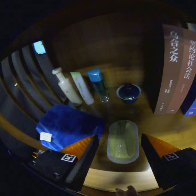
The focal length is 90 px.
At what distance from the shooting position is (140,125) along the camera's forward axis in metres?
0.207

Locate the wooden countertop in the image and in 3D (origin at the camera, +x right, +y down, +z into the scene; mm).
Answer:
[175, 130], at (193, 100, 150)

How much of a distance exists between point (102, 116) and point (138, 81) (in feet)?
0.674

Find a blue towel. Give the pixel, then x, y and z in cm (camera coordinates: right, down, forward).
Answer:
(68, 125), at (-8.1, 7.7, 21.1)

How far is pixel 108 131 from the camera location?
22.5cm

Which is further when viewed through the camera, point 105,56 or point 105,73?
point 105,73

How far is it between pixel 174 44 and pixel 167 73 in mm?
67

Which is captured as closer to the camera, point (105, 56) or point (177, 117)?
point (177, 117)

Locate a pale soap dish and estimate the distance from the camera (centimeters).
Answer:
[123,142], 17.0 centimeters

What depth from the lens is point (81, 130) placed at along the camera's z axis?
192 millimetres

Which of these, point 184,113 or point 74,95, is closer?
point 184,113

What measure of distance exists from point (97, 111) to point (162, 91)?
0.209 metres

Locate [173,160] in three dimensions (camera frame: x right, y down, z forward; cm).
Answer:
(6.0, 6.4, 3.6)

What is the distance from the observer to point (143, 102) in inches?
10.28

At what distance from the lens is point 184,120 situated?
0.154 meters

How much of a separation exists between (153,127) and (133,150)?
95 millimetres

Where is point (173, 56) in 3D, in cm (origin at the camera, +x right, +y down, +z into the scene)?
(11.7, -8.3, 9.1)

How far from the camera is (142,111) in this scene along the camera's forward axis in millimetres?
239

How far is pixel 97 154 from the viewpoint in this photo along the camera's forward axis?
183mm

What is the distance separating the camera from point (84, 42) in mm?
256
